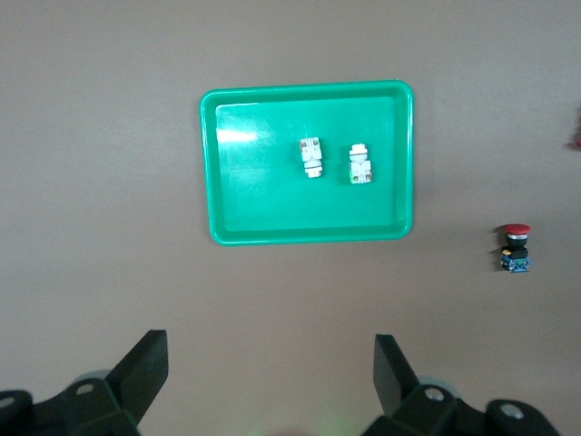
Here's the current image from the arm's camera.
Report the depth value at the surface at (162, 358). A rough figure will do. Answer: 0.15 m
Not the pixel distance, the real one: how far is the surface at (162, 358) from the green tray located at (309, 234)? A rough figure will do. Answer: 0.46 m
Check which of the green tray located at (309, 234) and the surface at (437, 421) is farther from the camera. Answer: the green tray located at (309, 234)
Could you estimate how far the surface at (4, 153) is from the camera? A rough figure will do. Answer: 0.59 m
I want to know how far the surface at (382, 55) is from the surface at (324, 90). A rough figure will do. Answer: 0.11 m
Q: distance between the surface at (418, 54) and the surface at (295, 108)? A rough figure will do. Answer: 0.21 m
